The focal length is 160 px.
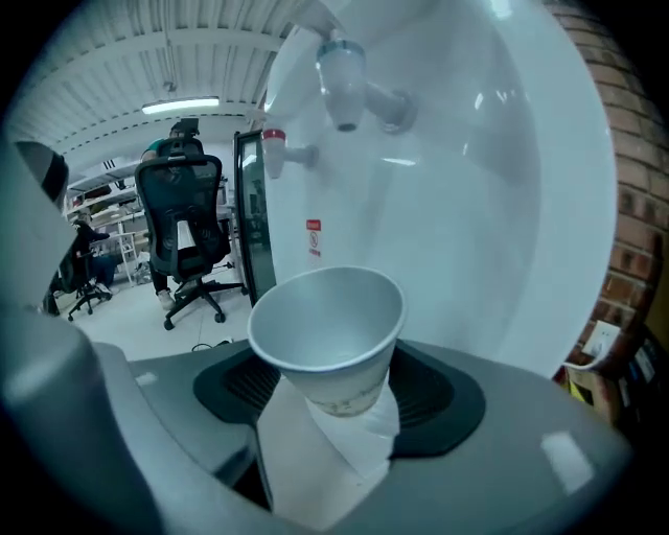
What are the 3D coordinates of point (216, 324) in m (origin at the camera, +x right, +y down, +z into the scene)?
(-0.736, 0.376, 0.819)

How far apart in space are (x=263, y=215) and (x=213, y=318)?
768 mm

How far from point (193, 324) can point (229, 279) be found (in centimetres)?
57.9

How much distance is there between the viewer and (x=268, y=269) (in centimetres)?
79.8

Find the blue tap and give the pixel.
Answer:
(342, 68)

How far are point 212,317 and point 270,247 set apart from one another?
2.219 ft

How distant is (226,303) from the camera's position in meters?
1.04

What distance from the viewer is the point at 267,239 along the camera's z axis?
74.9 centimetres

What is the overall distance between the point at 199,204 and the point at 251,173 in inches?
16.14

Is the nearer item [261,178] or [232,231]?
[261,178]

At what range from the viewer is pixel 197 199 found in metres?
0.71

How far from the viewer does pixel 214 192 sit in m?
0.77

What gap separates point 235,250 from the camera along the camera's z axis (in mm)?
1226

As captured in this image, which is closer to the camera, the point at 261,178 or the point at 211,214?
the point at 261,178

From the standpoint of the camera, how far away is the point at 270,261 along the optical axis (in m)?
0.79

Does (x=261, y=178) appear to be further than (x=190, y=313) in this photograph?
No

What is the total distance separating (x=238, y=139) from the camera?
583 millimetres

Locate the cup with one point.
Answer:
(328, 335)

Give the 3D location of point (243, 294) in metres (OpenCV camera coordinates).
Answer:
(-0.741, 0.241, 1.163)
